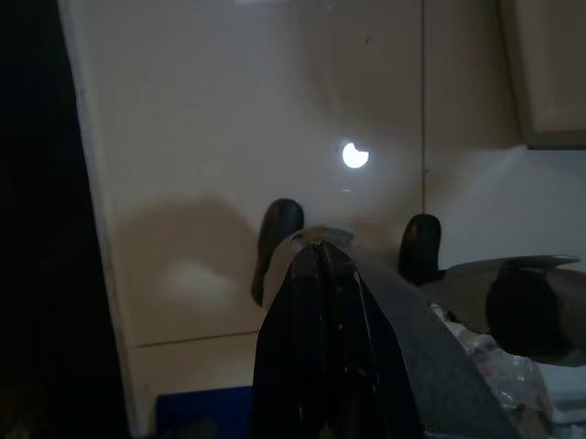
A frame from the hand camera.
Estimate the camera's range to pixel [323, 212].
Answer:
~0.644 metres
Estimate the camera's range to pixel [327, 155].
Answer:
~0.631 metres
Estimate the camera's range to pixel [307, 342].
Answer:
~0.072 metres
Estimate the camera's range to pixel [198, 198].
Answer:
~0.612 metres
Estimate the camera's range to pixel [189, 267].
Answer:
~0.624 metres
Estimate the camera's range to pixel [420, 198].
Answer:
~0.669 metres
